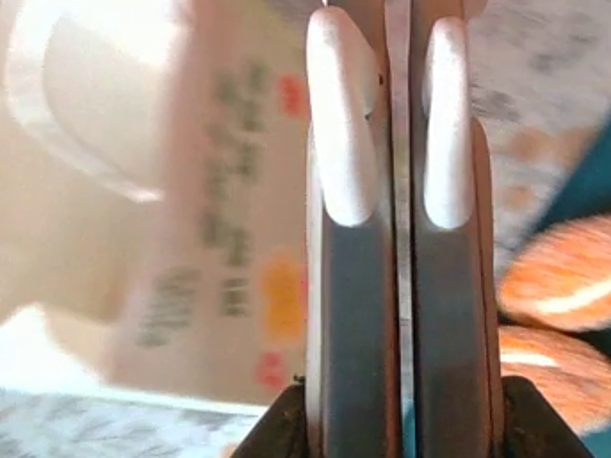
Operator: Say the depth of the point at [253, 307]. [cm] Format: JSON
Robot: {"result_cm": 34.4}
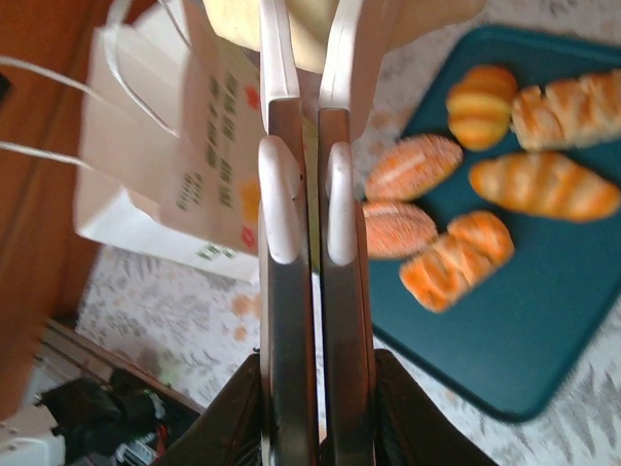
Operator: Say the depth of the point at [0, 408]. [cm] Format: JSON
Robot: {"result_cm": 70.2}
